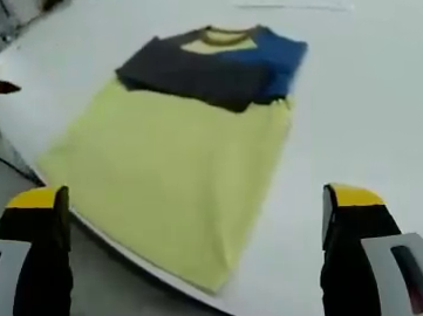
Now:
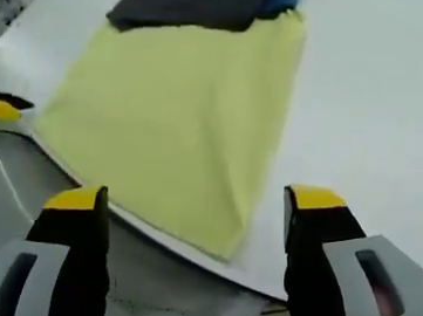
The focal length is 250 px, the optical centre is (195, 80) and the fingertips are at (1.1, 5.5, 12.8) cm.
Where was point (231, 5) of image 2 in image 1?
[232, 86]
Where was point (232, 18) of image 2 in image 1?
[232, 99]
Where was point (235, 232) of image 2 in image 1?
[221, 272]
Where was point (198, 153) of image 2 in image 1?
[194, 211]
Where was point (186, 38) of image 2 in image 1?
[189, 110]
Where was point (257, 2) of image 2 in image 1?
[254, 88]
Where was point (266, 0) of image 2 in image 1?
[262, 87]
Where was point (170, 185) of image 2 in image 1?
[168, 232]
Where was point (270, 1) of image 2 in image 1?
[265, 88]
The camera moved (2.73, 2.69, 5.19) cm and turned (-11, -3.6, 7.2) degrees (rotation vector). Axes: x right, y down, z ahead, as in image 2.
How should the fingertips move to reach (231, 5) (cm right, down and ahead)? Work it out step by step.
Match in image 1: (232, 86)
Lens distortion: too large to triangulate
Estimated depth ≈ 30.5 cm
Right of the camera ≈ 4.6 cm
Down from the camera ≈ -9.6 cm
Offset = (right, down, depth) − fingertips = (4.6, -9.6, 30.5) − (1.1, 5.5, 12.8) = (3.5, -15.1, 17.7) cm
If I closed now, would that point be between the fingertips? no
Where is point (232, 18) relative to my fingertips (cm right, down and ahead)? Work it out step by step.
Match in image 1: (232, 99)
Lens distortion: too large to triangulate
Estimated depth ≈ 28.5 cm
Right of the camera ≈ 4.4 cm
Down from the camera ≈ -7.4 cm
Offset = (right, down, depth) − fingertips = (4.4, -7.4, 28.5) − (1.1, 5.5, 12.8) = (3.3, -12.9, 15.7) cm
If I closed now, would that point be between the fingertips? no
